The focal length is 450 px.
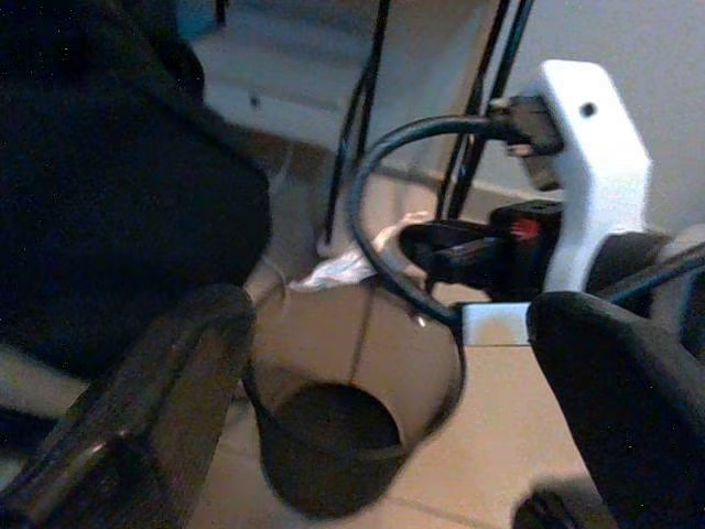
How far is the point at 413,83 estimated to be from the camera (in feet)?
3.007

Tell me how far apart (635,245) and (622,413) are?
99 millimetres

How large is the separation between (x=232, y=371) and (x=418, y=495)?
672mm

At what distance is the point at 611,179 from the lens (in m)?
0.145

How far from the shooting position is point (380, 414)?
2.327 ft

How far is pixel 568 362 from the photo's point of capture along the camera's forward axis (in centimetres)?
8.6

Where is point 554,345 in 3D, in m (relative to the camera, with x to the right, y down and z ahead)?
(0.041, 0.017, 0.091)

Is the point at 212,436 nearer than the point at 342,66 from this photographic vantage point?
Yes

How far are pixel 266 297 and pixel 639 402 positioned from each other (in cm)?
51.7

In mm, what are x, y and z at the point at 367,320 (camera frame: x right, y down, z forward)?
(15, 81, 640)

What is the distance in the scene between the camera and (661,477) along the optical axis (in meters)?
0.062

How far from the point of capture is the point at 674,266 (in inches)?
5.37

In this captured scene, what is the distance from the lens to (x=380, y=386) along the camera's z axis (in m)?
0.711

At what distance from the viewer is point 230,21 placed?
2.960 ft

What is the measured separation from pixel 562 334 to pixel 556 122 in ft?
0.286

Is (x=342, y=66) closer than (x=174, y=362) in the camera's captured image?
No

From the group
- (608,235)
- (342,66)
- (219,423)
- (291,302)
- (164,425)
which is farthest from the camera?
(342,66)

